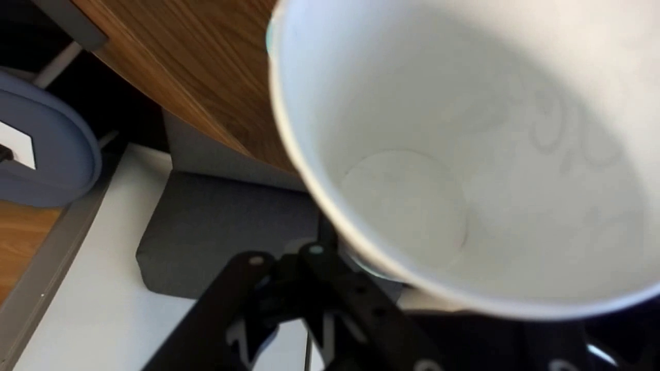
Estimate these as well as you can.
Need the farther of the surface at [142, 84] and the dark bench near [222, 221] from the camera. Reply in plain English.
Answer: Between the surface at [142, 84] and the dark bench near [222, 221], the object deeper in the scene is the dark bench near [222, 221].
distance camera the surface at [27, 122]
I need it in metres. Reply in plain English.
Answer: From where the picture was taken, the surface at [27, 122] is about 1.280 metres away.
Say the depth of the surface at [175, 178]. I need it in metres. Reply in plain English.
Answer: In camera coordinates, the surface at [175, 178] has a depth of 1.463 metres.
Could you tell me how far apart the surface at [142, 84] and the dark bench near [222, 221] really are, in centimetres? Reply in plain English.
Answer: The surface at [142, 84] and the dark bench near [222, 221] are 107.2 centimetres apart.
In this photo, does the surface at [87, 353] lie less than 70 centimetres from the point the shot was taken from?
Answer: no
